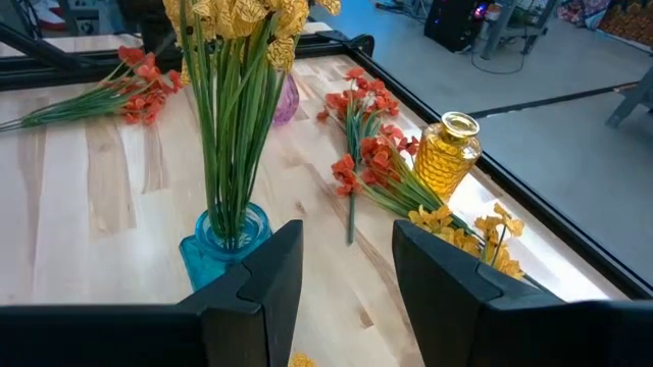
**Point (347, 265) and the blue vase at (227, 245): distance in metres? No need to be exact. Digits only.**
0.16

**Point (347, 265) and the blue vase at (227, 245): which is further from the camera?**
point (347, 265)

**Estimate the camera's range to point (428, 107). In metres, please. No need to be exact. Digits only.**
0.56

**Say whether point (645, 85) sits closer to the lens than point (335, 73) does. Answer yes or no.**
No

